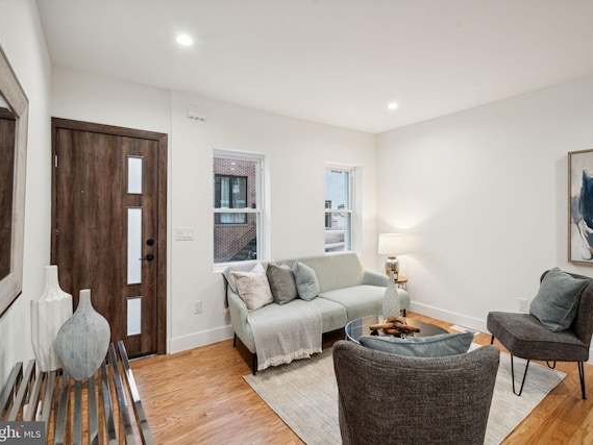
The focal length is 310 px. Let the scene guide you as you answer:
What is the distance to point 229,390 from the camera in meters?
2.45

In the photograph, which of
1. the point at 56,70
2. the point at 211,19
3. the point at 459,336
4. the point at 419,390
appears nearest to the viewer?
the point at 419,390

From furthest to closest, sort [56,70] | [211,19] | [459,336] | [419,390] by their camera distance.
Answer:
[56,70]
[211,19]
[459,336]
[419,390]

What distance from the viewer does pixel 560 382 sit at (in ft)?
7.96

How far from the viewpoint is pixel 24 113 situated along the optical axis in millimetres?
1462

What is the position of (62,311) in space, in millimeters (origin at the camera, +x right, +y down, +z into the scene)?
(-1048, 397, 1406)

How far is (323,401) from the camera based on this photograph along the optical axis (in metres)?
2.24

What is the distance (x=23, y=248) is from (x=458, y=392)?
202 centimetres

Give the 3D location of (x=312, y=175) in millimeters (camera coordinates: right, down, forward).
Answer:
(215, -629, 4093)

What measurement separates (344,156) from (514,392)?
3.26 m

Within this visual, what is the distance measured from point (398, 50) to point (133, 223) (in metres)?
2.77

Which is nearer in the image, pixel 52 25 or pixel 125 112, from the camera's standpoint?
pixel 52 25

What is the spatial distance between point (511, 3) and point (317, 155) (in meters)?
2.59

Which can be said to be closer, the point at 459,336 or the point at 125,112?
the point at 459,336

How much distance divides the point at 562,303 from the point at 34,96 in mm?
3849

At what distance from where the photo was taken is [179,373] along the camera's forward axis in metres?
2.71

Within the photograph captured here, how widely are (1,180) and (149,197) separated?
1.99 metres

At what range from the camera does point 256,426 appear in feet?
6.63

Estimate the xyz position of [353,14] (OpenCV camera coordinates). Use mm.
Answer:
(366, -1321, 1927)

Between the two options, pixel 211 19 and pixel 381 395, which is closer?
pixel 381 395

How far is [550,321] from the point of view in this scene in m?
2.33

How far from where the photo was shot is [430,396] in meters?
1.09

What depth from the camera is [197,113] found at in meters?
3.24
